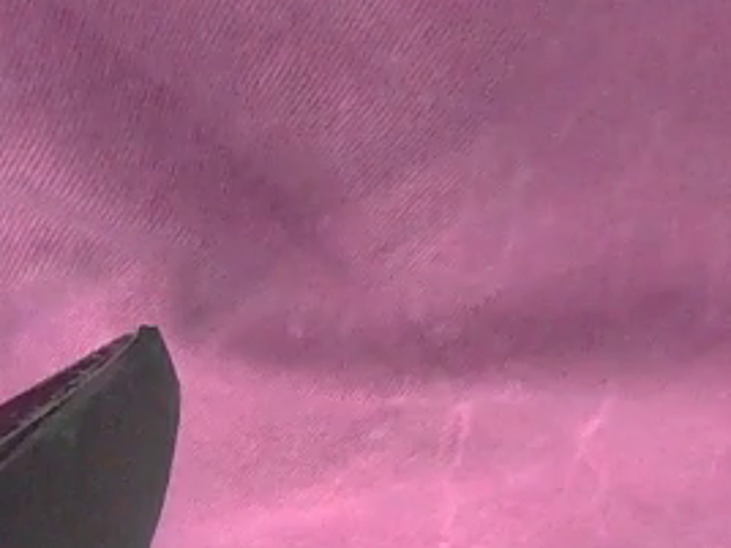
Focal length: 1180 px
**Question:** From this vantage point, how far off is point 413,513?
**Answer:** 20.7 centimetres

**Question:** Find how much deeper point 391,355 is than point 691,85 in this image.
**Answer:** 3.3 centimetres

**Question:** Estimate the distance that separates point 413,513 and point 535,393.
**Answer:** 3.5 centimetres

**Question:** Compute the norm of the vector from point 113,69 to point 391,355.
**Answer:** 6.2 centimetres

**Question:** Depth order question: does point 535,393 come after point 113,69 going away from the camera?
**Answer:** yes

